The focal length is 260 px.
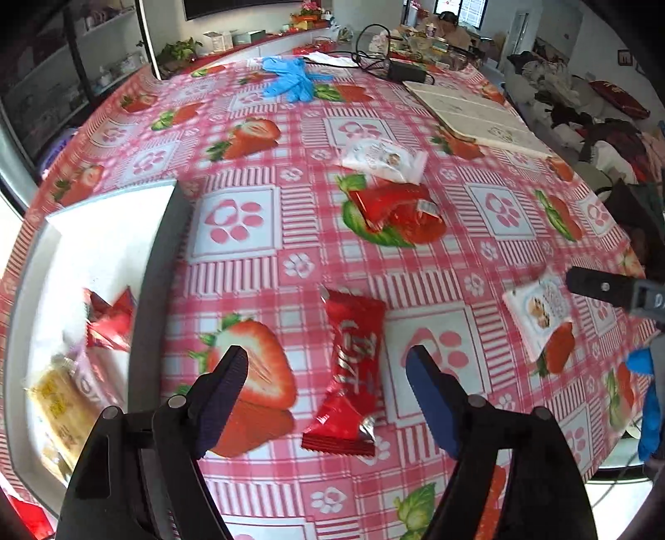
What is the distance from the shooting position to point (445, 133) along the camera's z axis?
26.3cm

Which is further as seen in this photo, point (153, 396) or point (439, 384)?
point (153, 396)

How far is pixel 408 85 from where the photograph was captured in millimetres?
312

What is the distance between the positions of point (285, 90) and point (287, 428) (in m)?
0.394

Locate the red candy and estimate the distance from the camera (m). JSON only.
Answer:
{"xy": [347, 374], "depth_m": 0.118}

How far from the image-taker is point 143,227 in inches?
6.88

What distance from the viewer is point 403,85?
33.8 centimetres

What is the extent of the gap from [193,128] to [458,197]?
32.3 cm

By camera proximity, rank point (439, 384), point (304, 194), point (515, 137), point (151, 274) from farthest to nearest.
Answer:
point (515, 137)
point (304, 194)
point (151, 274)
point (439, 384)

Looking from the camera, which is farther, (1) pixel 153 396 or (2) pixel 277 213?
(2) pixel 277 213

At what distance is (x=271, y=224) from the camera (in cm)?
18.4

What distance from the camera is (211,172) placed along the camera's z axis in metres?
0.209

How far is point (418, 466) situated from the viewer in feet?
0.378

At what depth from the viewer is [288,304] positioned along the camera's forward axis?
0.515 ft

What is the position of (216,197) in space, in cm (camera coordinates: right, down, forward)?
(-9.3, -7.4, 19.4)

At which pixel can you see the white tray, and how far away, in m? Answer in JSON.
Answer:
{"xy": [158, 258], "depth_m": 0.139}

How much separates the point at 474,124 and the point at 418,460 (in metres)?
0.398

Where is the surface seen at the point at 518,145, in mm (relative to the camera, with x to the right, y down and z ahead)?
(289, -209, 261)
